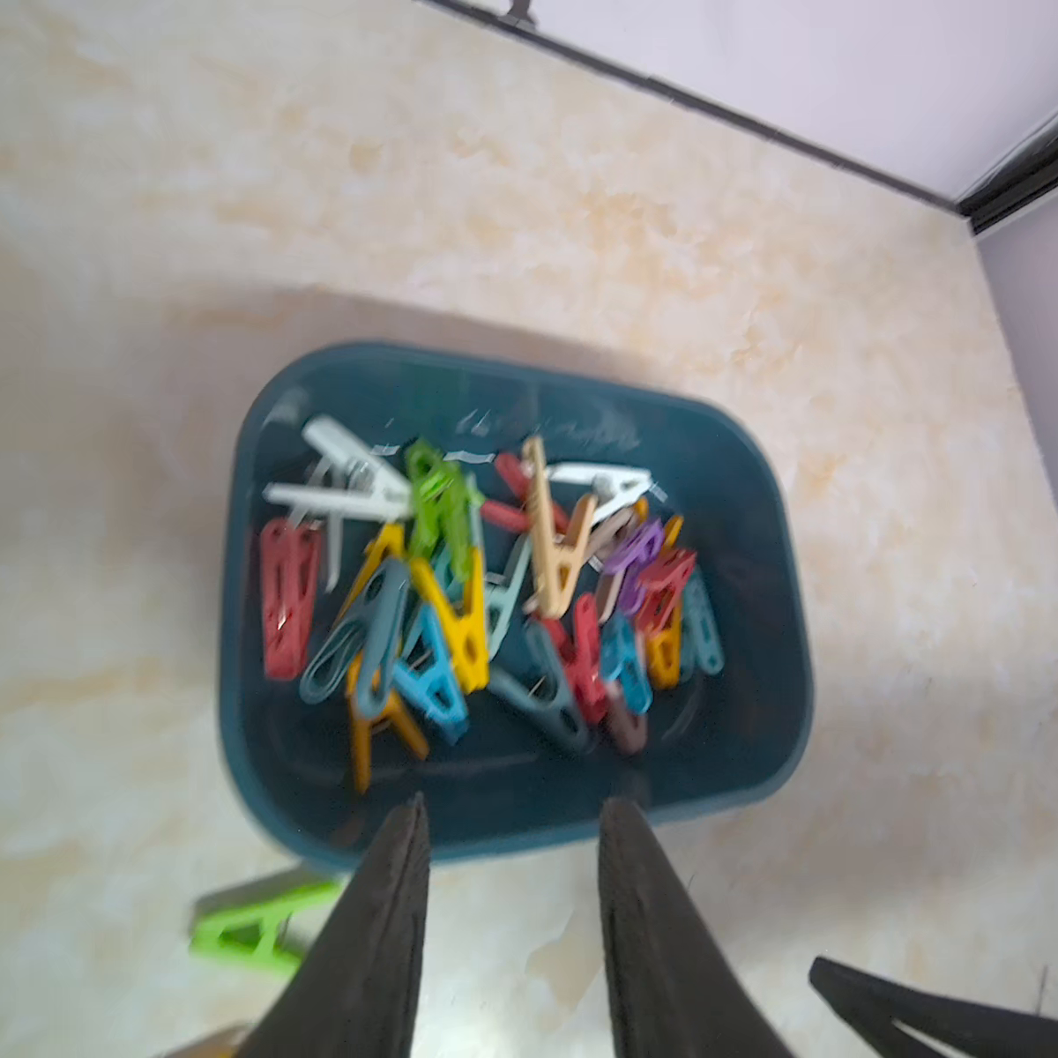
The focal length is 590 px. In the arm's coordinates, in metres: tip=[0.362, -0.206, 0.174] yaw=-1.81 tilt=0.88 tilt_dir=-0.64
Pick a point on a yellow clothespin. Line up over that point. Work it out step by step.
Yellow clothespin: pixel (561, 553)
Going straight down, the gripper lands at: (332, 775)
Gap right in the picture ~ 0.090 m
Gap up in the picture ~ 0.086 m
Picture right, in the arm's axes = (cos(yaw), sin(yaw)) = (cos(-1.81), sin(-1.81)) = (-0.237, -0.972)
Picture up, in the arm's axes = (-sin(yaw), cos(yaw)) = (0.972, -0.237)
Move = gap right * picture right + gap up * picture up = 0.090 * (-0.237, -0.972) + 0.086 * (0.972, -0.237) = (0.062, -0.108) m
Target = tip + move = (0.362, -0.206) + (0.062, -0.108) = (0.424, -0.314) m
Distance to move = sqrt(0.062**2 + (-0.108)**2) = 0.125 m
Lined up already (within 0.02 m)? 0.125 >= 0.02, so no
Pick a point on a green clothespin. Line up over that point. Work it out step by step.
Green clothespin: pixel (243, 935)
Going straight down, the gripper lands at: (332, 775)
Gap right in the picture ~ -0.026 m
Gap up in the picture ~ -0.048 m
Picture right, in the arm's axes = (cos(yaw), sin(yaw)) = (cos(-1.81), sin(-1.81)) = (-0.237, -0.972)
Picture up, in the arm's axes = (-sin(yaw), cos(yaw)) = (0.972, -0.237)
Move = gap right * picture right + gap up * picture up = -0.026 * (-0.237, -0.972) + (-0.048) * (0.972, -0.237) = (-0.040, 0.037) m
Target = tip + move = (0.362, -0.206) + (-0.040, 0.037) = (0.322, -0.169) m
Distance to move = sqrt((-0.040)**2 + 0.037**2) = 0.054 m
Lined up already (within 0.02 m)? 0.054 >= 0.02, so no
